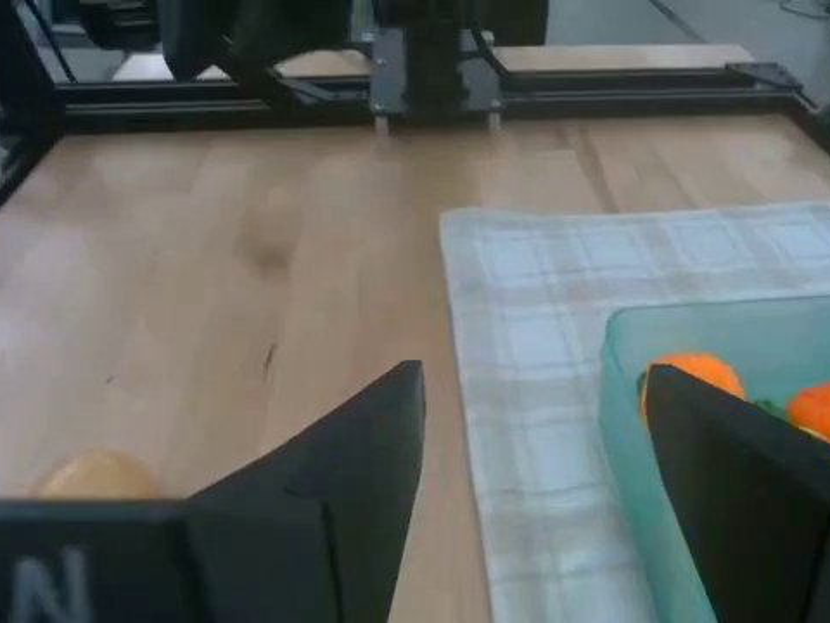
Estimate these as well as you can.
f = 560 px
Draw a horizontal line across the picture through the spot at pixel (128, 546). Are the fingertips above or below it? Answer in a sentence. The fingertips appear above the spot at pixel (128, 546) in the picture.
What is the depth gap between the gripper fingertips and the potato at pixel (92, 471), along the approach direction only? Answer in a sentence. Only counting the approach direction, the potato at pixel (92, 471) is forward of the fingertip plane by 4.1in.
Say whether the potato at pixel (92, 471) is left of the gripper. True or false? true
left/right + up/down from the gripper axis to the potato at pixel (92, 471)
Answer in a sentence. The alignment correction needed for the potato at pixel (92, 471) in the gripper frame is 7.0in left and 3.8in down.
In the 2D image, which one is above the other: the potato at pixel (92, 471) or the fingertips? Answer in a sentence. In the 2D image, the fingertips are above the potato at pixel (92, 471).
